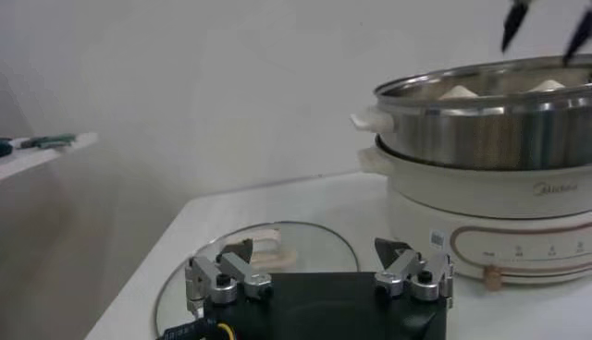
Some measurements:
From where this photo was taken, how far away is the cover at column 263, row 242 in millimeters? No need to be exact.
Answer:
412
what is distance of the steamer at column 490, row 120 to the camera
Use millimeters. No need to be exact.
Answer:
277
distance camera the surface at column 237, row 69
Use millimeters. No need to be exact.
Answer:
648
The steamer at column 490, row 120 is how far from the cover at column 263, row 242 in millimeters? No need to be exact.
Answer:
298
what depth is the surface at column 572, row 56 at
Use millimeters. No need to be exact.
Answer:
410
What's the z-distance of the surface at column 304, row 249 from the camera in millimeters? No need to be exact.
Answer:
470
